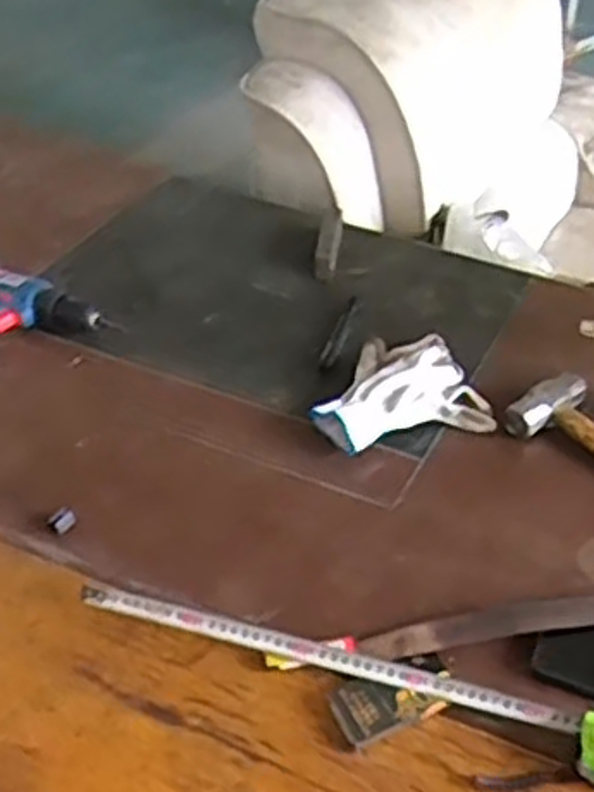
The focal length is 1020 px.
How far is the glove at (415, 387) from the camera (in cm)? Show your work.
Edge pixels: (311, 421), (480, 394)
Real size: about 18.9 cm
Size in pixels = sqrt((480 - 311)^2 + (421 - 394)^2) = 171 px
Distance = focal length * real size / size in pixels = 1020 * 18.9 / 171 = 112.7 cm
